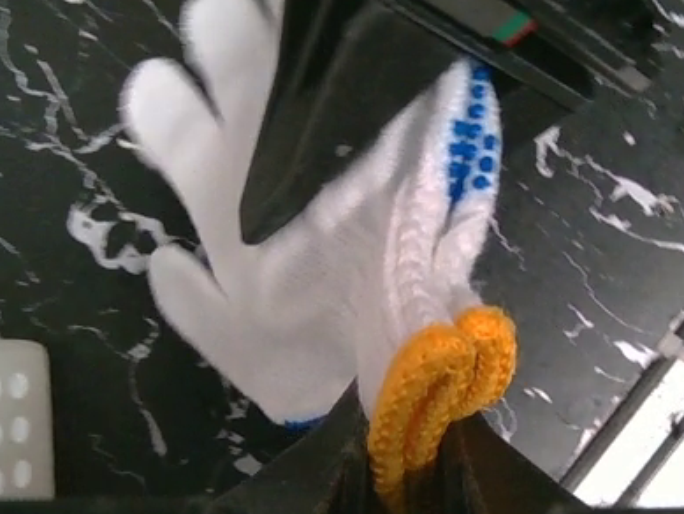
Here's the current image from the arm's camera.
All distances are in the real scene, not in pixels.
For the log: distance between the spot at column 563, row 138 and the spot at column 449, row 215? Tell me briefly.
Answer:
Approximately 13.3 cm.
What is the distance between the camera and the spot at column 449, row 215? Tell me briefly.
Answer:
Looks like 13.3 cm.
How far away from the viewer does the spot at column 538, row 227 sit? Tell me briefly.
Answer:
24.4 cm or so.
Which object lies further away from the lens, the spot at column 563, row 138 or the spot at column 275, row 507? Tell me briefly.
Answer:
The spot at column 563, row 138, I'd say.
Nearer to camera: the spot at column 403, row 495, or the spot at column 167, row 196? Tell me briefly.
Answer:
The spot at column 403, row 495 is closer.
